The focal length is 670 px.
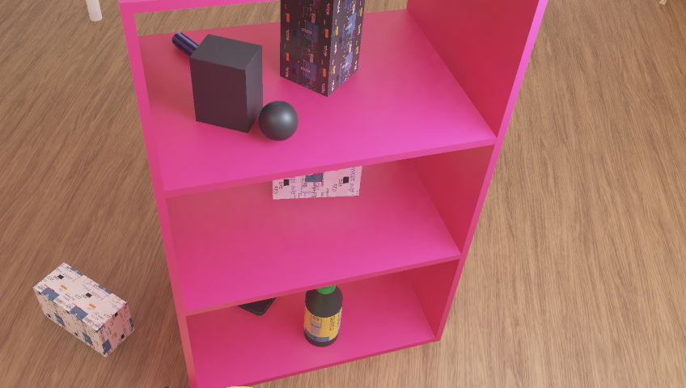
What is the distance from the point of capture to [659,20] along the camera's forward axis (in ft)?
5.927

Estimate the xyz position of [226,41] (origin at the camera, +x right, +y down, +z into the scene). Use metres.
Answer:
(-0.121, -0.159, 0.698)

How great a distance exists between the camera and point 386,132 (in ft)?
2.437

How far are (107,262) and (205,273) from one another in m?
0.344

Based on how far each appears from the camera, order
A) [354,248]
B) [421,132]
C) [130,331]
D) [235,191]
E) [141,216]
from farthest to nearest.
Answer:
[141,216] → [130,331] → [235,191] → [354,248] → [421,132]

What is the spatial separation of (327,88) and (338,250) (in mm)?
227

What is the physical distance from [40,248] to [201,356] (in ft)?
1.177

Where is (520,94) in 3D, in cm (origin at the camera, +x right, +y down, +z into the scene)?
(40.4, -22.5, 152.3)

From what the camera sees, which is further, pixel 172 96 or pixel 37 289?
pixel 37 289

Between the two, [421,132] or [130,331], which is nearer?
[421,132]

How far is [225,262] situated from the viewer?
857 mm

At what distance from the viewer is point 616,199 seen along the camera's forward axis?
130.2cm

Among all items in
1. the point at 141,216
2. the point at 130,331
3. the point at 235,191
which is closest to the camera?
the point at 235,191

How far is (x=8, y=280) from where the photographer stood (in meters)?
1.071

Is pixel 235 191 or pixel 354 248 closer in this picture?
pixel 354 248

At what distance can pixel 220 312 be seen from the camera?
3.429ft

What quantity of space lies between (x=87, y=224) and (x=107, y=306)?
0.252 metres

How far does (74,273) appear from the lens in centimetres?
100.1

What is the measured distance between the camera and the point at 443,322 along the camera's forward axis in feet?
3.319

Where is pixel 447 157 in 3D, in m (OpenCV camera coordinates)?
(0.138, -0.049, 0.884)

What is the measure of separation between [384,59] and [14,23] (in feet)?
3.722

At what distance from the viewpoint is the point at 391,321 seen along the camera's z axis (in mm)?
1056

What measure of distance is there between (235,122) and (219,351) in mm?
424
